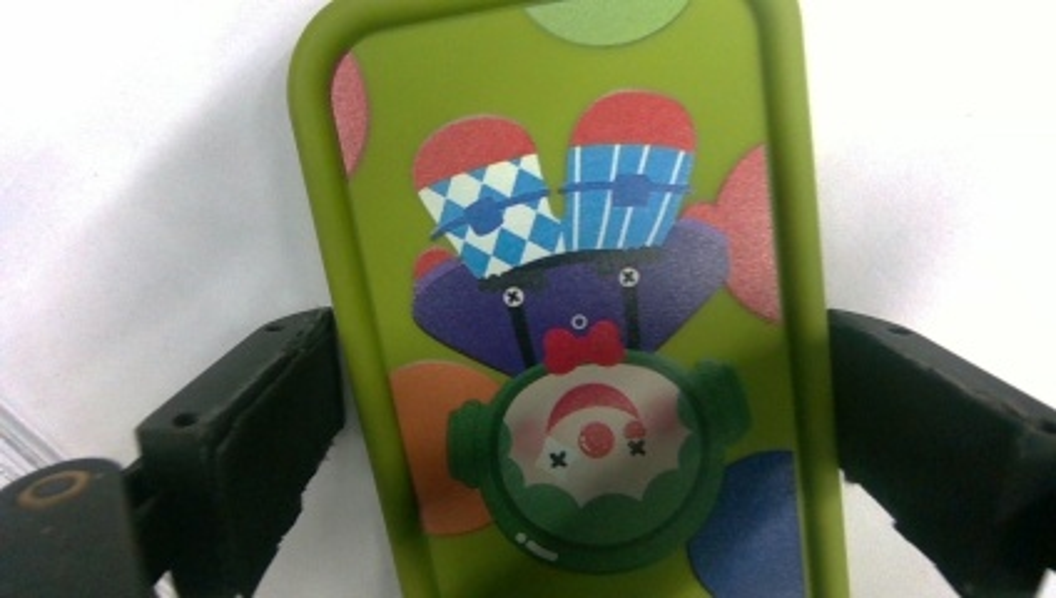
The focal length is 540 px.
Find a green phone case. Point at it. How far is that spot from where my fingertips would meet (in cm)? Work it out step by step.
Where the fingertips would meet: pixel (574, 335), depth ≈ 11.4 cm
Green phone case: pixel (556, 148), depth ≈ 7.4 cm
Forward = object depth − fingertip depth = 7.4 − 11.4 = -4.0 cm
Right of the fingertips ≈ -0.6 cm
Down from the fingertips ≈ -2.8 cm
Distance = √(forward² + right² + down²) = √((-4.0)² + (-0.6)² + (-2.8)²) = 4.9 cm
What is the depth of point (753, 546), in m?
0.08
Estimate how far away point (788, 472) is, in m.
0.08
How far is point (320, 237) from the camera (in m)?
0.08
